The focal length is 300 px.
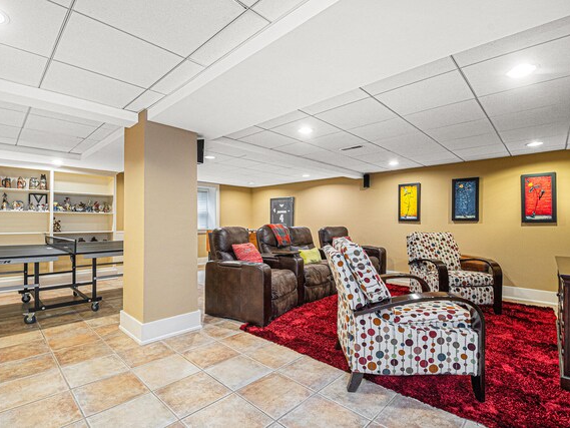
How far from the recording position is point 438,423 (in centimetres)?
177

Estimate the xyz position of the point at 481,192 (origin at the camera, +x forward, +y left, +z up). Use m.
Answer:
(5.09, -3.26, 0.35)

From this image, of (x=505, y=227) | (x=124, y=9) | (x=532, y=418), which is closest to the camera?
(x=124, y=9)

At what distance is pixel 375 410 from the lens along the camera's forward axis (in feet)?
6.16

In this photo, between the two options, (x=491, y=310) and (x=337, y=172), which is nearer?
(x=491, y=310)

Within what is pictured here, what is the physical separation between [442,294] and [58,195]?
6788 millimetres

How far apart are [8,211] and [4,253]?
2.75 metres

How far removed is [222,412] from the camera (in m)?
1.84

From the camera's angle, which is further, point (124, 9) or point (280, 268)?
point (280, 268)

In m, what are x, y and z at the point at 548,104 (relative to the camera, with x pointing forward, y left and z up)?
(2.73, -2.33, 0.97)

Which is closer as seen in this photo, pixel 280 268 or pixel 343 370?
pixel 343 370

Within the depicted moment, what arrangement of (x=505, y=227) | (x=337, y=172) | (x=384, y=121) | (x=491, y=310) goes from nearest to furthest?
(x=384, y=121) < (x=491, y=310) < (x=505, y=227) < (x=337, y=172)

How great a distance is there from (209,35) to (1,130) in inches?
137

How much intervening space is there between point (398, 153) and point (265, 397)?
3.86 metres

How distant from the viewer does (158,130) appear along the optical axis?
118 inches

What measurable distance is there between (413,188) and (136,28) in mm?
5337

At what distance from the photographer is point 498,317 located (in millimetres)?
3731

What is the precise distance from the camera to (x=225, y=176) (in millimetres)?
7157

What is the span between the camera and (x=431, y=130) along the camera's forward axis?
11.5ft

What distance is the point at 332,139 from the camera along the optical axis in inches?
154

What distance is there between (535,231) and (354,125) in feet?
11.4

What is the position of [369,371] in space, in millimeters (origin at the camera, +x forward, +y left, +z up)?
(2021, -557, -1045)

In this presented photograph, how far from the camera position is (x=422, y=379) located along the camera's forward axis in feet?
7.40
